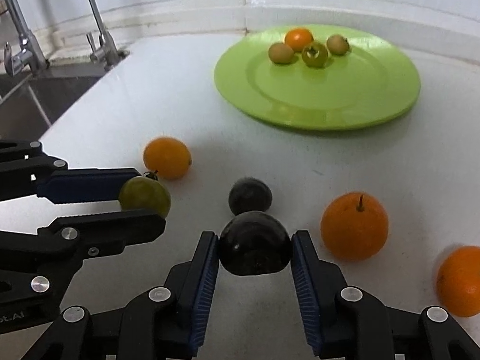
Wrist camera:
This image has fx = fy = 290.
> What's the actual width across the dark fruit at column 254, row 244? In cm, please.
2.9 cm.
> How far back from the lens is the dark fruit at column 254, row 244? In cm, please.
10.9 cm.
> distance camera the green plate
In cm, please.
27.8 cm.
